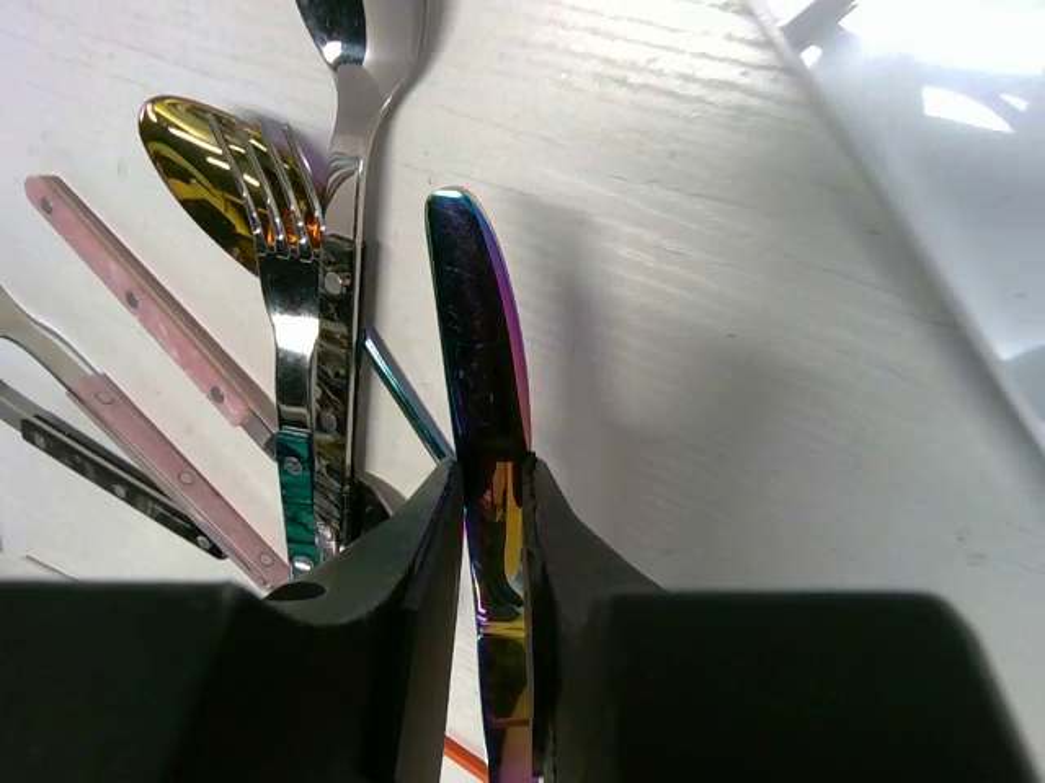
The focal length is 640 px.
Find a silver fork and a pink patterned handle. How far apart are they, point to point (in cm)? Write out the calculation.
Silver fork: at (288, 260), depth ~ 18.1 cm
Pink patterned handle: at (124, 276), depth ~ 22.1 cm
Offset across the image ~ 7.3 cm
Depth offset = 22.1 - 18.1 = 4.0 cm
Straight-line distance = sqrt(offset across the image**2 + depth offset**2) = sqrt(7.3**2 + 4.0**2) = 8.3 cm
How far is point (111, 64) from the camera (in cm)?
19.6
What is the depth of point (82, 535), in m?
0.32
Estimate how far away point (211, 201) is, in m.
0.17
